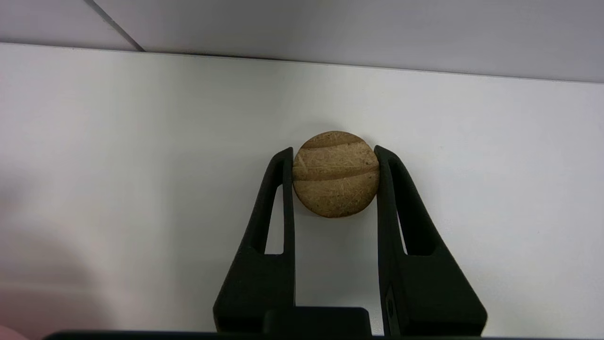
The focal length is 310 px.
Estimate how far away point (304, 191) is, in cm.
10.7
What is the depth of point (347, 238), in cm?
13.6
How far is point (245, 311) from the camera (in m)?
0.064
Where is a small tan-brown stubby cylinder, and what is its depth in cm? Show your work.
Location: (336, 165)
Edges: (292, 174), (378, 174)
Apparent size = 378 - 292 = 86 px
Actual size: about 3.0 cm
Distance from the camera = focal length * actual size / apparent size = 310 * 3.0 / 86 = 10.8 cm
